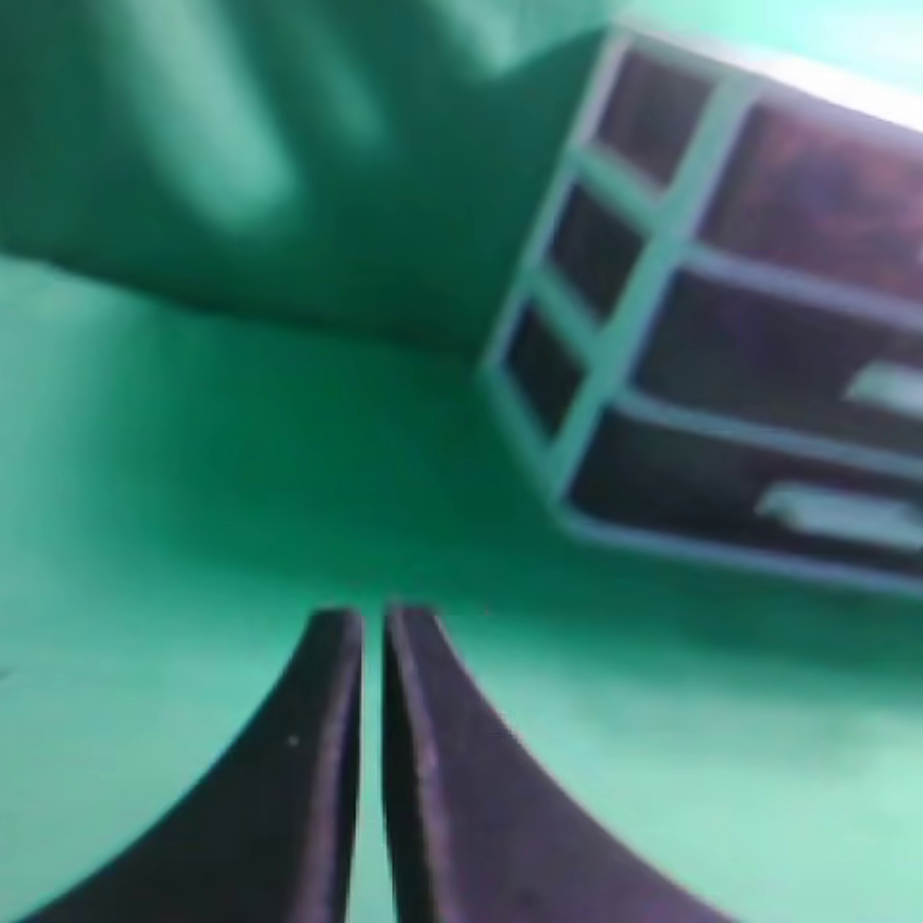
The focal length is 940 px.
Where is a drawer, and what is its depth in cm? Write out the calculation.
Position in the image: (731, 350)
Edges: (802, 431), (832, 313)
Apparent size = sqrt((832 - 802)^2 + (431 - 313)^2) = 122 px
Actual size: about 7.5 cm
Depth = focal length * actual size / apparent size = 940 * 7.5 / 122 = 57.8 cm
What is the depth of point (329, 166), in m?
0.699
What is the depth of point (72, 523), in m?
0.462
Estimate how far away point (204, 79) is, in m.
0.652
